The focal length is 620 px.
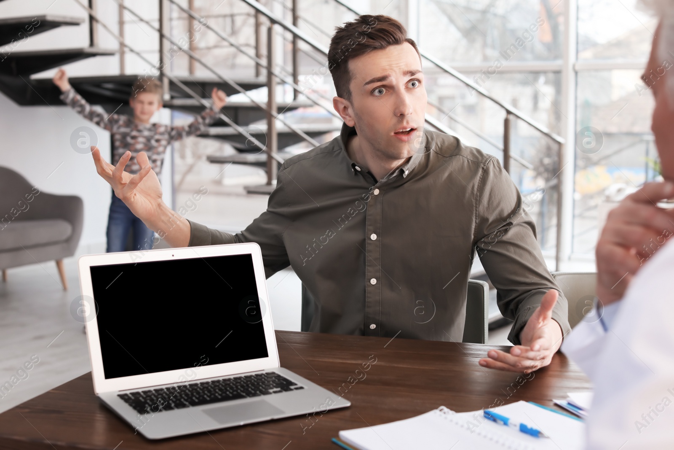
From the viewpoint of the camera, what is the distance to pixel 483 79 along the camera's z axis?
536cm

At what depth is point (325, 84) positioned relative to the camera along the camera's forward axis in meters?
5.96

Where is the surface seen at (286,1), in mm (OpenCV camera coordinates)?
(-494, -2193, 6121)

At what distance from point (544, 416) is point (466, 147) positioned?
0.84 meters

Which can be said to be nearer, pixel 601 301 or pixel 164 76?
pixel 601 301

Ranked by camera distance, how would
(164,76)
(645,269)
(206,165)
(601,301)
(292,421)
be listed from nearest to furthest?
(645,269)
(601,301)
(292,421)
(164,76)
(206,165)

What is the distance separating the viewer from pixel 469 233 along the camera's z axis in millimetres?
1435

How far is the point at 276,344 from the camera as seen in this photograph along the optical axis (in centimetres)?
113

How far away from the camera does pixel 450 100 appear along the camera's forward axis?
5648mm

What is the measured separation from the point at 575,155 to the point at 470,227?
410 centimetres

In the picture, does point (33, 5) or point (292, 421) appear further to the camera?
point (33, 5)

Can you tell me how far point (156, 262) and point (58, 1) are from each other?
15.9 ft

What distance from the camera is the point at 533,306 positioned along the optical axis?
1248mm

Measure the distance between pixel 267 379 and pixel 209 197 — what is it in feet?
18.2

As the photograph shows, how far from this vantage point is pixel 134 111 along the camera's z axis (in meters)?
3.96

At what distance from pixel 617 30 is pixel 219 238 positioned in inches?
174

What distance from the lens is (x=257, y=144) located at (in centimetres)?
374

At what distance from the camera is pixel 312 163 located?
5.45 ft

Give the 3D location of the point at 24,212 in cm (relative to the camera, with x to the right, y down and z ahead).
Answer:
(-222, -9, 443)

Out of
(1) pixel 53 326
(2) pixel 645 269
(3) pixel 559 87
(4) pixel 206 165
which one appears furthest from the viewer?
(4) pixel 206 165

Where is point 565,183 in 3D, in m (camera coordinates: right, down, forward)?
(1.89, -0.35, 5.17)

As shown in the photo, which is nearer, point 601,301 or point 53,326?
point 601,301

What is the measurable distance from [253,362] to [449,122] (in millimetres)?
4923
